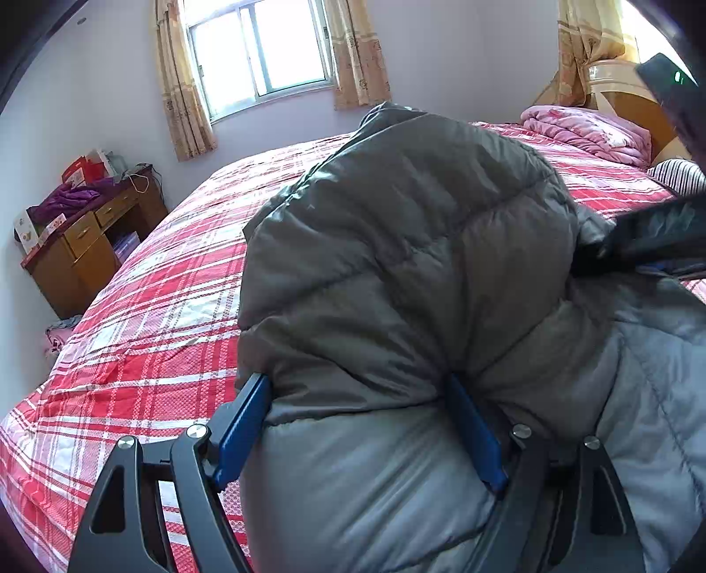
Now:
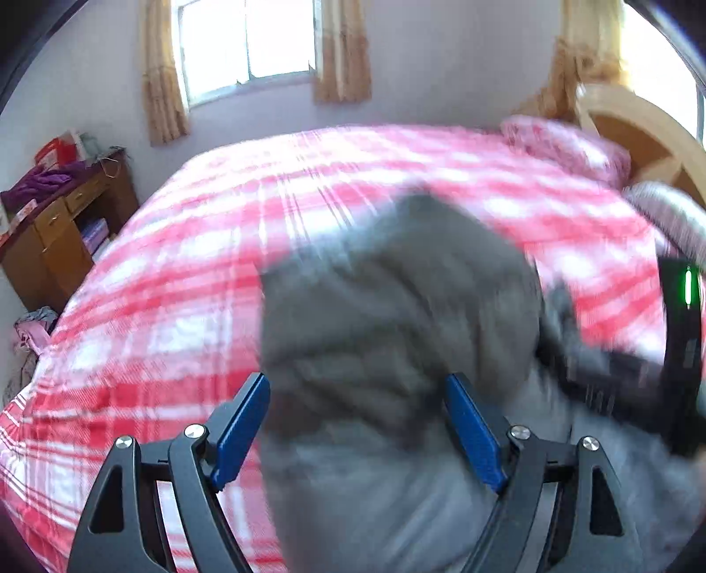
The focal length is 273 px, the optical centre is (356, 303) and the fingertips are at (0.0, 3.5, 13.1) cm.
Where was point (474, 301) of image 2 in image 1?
[456, 225]
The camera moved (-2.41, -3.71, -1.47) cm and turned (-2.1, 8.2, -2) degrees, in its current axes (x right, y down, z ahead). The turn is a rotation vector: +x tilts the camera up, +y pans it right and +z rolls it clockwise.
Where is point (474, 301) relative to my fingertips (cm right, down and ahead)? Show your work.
In image 1: (456, 225)
Lens distortion: small
Without the rotation = (456, 225) rotated by (2.1, -8.2, 2) degrees = (417, 220)
Disparity in y = 220 - 301 = -81 px
Pixels from centre = 220 - 303 = -83 px
Depth = (focal length × move down - pixels from centre × move ahead) / disparity = (273 × (-3.71) - (-83) × (-1.47)) / (-81) = (-1012.83 - 122.01) / (-81) = -1134.84 / (-81) = 14.0 cm
Right of the camera ≈ 6.4 cm
Down from the camera ≈ -0.1 cm
Offset = (right, down, depth) - fingertips = (6.4, -0.1, 14.0) - (0.0, 3.5, 13.1) = (6.4, -3.6, 0.9) cm
Would the fingertips close on that exact spot? no
